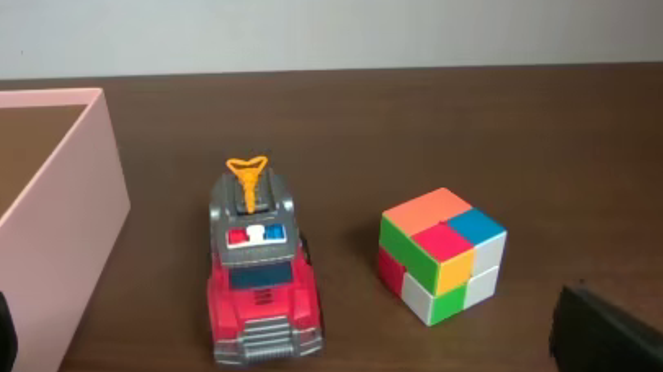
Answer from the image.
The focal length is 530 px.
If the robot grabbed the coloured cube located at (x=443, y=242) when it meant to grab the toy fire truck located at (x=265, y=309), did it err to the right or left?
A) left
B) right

B

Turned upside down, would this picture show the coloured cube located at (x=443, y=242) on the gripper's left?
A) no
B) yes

B

